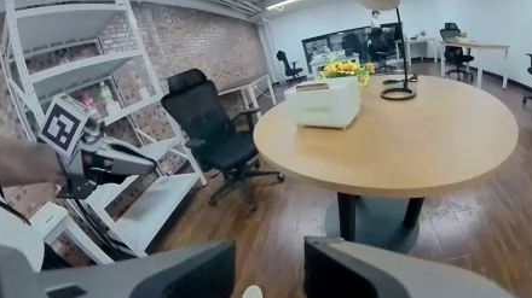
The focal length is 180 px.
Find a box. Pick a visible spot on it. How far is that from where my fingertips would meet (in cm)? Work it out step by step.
Where the fingertips would meet: at (258, 236), depth: about 10.7 cm
Box: at (325, 105), depth: about 47.0 cm
Forward = object depth - fingertip depth = 47.0 - 10.7 = 36.3 cm
Right of the fingertips: about 15.7 cm
Down from the fingertips: about -17.5 cm
Distance = sqrt(forward^2 + right^2 + down^2) = sqrt(36.3^2 + 15.7^2 + (-17.5)^2) = 43.2 cm
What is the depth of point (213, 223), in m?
1.260
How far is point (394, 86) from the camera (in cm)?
67.6
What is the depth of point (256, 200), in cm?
136.6
